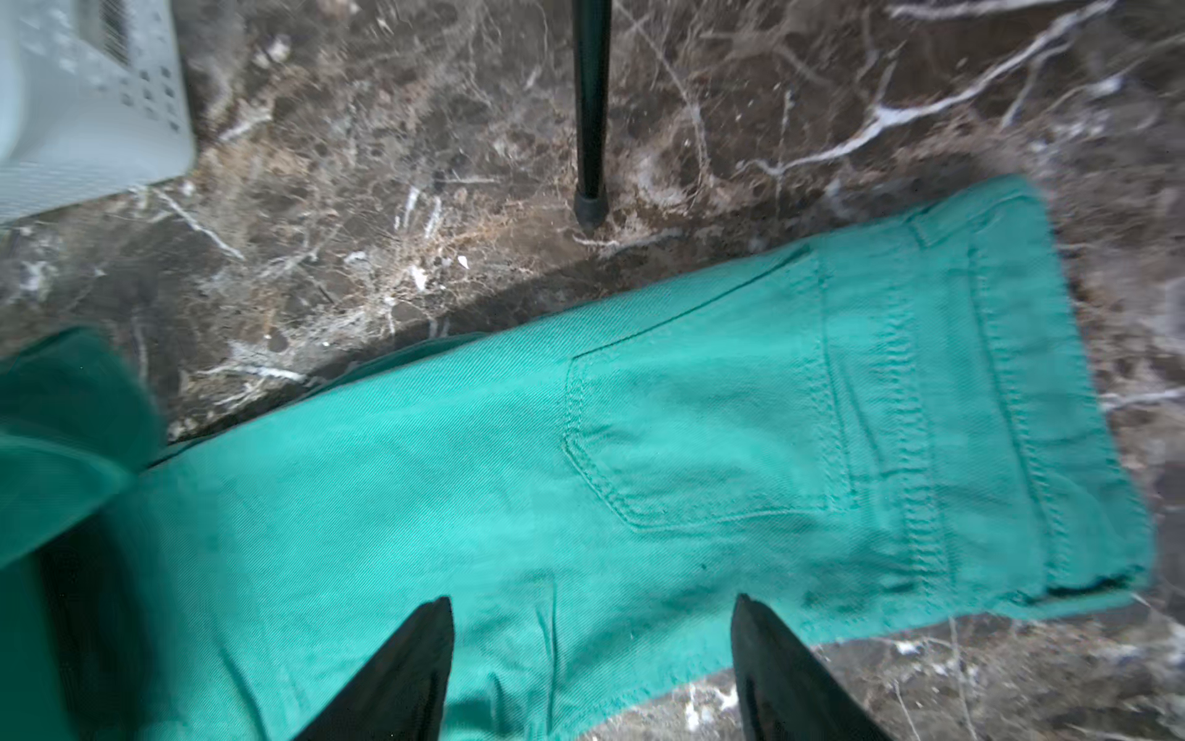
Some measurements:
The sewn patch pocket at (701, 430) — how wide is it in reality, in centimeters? 13.5 cm.
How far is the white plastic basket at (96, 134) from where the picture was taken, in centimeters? 22.0 cm.
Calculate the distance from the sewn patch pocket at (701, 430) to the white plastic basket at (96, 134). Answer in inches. 13.9 in.
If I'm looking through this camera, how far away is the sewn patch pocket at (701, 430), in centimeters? 22.2 cm.
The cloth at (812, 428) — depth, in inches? 7.7 in.
